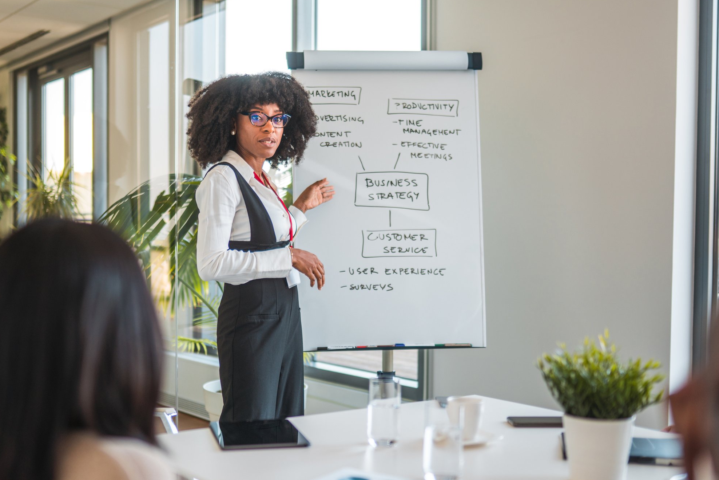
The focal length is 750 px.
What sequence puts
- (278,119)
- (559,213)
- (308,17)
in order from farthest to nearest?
(308,17) → (559,213) → (278,119)

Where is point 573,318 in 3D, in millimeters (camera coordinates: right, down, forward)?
(859, 314, 3036)

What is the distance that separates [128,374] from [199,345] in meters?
3.20

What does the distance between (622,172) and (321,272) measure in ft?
3.99

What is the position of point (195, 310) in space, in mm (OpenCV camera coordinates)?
(-832, 356, 3774)

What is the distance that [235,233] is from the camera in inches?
95.8

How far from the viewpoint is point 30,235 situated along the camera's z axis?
846mm

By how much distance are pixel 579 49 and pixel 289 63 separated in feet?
3.75

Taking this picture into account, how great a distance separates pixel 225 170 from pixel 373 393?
112 cm

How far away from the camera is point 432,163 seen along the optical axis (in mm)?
2936

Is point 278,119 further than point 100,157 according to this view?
No

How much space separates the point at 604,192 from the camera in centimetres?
294

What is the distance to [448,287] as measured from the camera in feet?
9.54

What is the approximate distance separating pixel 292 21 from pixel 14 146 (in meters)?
1.73

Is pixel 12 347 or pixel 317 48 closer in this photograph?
pixel 12 347

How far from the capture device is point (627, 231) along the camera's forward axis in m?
2.87

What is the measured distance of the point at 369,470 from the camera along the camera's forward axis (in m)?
1.37

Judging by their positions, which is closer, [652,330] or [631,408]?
[631,408]

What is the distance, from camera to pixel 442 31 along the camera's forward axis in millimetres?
3545

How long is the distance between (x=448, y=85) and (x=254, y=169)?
2.94 feet

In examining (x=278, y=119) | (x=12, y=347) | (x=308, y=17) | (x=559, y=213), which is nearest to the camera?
(x=12, y=347)

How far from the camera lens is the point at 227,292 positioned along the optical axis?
94.7 inches

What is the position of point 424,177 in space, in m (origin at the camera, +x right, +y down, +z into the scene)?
(0.25, -0.24, 2.92)
